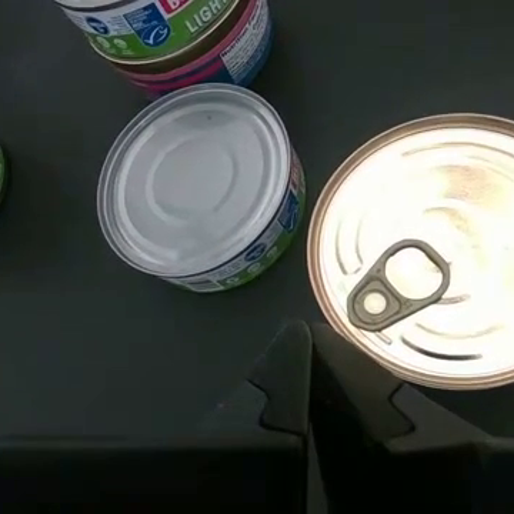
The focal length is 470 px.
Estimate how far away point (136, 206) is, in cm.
18.8
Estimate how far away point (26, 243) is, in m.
0.249
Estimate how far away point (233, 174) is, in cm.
17.9
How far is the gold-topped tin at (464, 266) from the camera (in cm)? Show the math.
Actual size: about 8.4 cm
Edges: (464, 114), (464, 389)
Apparent size = 389 - 114 = 275 px
Depth = focal length * actual size / apparent size = 470 * 8.4 / 275 = 14.4 cm
